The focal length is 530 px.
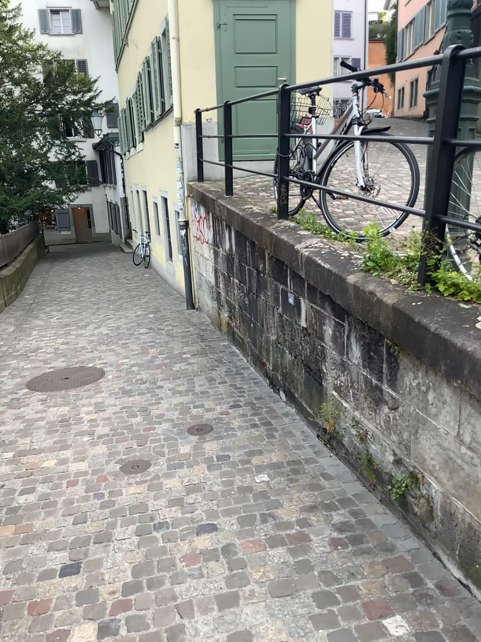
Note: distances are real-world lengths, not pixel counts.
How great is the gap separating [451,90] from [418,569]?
76.7 inches

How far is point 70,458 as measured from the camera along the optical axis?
136 inches

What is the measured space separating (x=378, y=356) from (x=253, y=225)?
1967 mm

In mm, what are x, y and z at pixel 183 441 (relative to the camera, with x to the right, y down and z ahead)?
(-383, 862, 3604)

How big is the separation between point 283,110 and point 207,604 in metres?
3.23

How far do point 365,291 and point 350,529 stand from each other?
1.13m

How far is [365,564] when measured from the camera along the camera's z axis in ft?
7.47

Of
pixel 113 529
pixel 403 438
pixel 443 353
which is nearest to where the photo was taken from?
pixel 443 353

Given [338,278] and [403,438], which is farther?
[338,278]

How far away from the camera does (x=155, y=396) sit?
14.7 ft

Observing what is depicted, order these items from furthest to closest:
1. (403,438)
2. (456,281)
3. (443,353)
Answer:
(403,438) > (456,281) > (443,353)

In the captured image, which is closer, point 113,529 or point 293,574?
point 293,574

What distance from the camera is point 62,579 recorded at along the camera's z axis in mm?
2309

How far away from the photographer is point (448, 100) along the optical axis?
2109 mm

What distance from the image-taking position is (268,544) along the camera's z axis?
2.46m

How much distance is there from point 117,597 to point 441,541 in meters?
1.36

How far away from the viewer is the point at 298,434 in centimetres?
360

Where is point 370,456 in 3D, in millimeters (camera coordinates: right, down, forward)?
(681, 738, 2762)

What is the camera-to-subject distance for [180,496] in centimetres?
291

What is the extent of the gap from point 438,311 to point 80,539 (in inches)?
77.8

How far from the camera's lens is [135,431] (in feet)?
12.5

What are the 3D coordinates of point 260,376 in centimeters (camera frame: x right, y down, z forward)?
(19, 57, 488)
